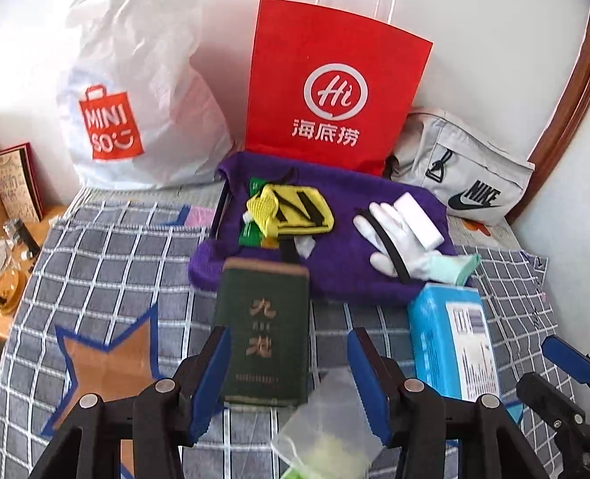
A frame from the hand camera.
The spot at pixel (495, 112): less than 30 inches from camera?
Yes.
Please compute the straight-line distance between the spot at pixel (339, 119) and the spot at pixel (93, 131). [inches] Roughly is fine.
13
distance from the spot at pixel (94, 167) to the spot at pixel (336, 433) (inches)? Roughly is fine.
18
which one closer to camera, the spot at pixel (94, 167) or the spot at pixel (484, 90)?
spot at pixel (94, 167)
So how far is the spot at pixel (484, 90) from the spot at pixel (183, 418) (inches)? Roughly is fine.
26
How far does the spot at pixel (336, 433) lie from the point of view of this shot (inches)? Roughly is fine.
8
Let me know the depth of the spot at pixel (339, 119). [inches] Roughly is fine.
14
